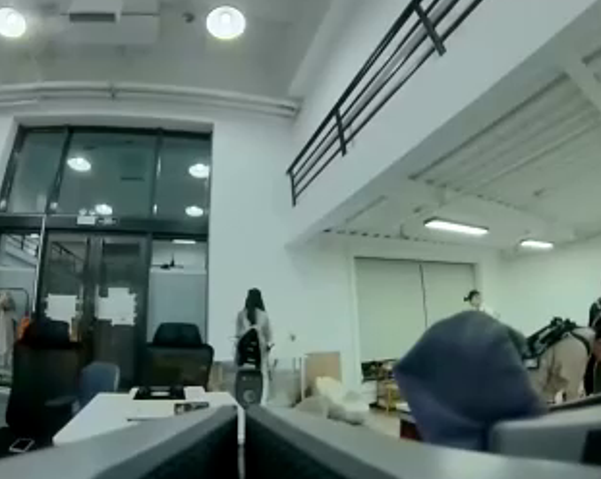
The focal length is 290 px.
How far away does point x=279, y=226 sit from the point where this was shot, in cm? 462.5 centimeters
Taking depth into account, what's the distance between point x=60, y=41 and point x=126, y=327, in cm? 469.6 centimeters
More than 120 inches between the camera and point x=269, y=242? yes
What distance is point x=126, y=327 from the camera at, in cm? 349.9 centimeters
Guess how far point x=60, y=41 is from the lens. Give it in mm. 3199 millimeters
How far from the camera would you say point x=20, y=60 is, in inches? 125.5 inches
